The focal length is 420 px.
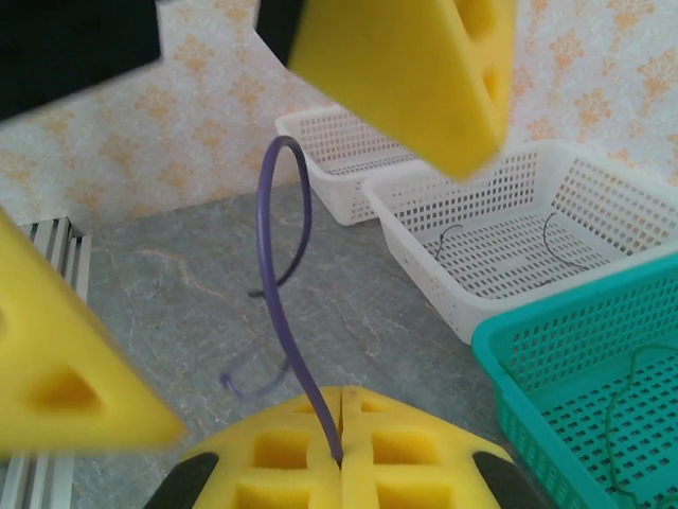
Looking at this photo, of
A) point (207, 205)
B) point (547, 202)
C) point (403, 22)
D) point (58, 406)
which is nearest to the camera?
point (58, 406)

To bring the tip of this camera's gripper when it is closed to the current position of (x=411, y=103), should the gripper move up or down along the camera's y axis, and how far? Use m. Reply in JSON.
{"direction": "up", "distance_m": 0.068}

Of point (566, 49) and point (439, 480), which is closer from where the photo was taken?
point (439, 480)

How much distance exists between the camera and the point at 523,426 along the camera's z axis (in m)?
0.273

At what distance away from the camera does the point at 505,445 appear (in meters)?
0.363

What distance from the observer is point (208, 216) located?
2.171 ft

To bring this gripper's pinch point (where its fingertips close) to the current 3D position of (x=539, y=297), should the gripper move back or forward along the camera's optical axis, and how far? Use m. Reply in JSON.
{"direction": "forward", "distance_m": 0.268}

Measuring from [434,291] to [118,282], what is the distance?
1.334ft

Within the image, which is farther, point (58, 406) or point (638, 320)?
point (638, 320)

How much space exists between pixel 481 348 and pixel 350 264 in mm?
269

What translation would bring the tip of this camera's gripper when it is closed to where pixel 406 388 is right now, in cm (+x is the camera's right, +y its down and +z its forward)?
(6.2, 10.1, 31.8)

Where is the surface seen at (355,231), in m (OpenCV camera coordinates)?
(0.018, -0.029, 0.622)

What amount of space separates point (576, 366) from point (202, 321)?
40.2 cm

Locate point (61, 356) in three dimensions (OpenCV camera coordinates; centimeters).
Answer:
(-3.0, 1.1, 4.3)

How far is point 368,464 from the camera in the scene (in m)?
0.061

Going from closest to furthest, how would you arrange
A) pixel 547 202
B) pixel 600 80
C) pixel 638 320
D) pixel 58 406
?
pixel 58 406 < pixel 638 320 < pixel 600 80 < pixel 547 202

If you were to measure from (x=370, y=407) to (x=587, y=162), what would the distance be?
631 millimetres

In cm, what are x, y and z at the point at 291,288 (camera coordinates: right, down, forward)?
(-6.5, 4.8, 52.7)

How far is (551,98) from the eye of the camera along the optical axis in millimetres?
635

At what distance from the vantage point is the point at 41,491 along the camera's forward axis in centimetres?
34.2

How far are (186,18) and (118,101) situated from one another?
0.157m

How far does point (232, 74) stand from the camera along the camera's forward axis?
65.0 cm

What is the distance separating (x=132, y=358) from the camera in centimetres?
44.5

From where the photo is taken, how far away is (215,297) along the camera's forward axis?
0.517 metres

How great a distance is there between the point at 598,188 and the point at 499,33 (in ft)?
1.941

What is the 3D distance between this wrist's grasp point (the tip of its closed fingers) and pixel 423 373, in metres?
0.353
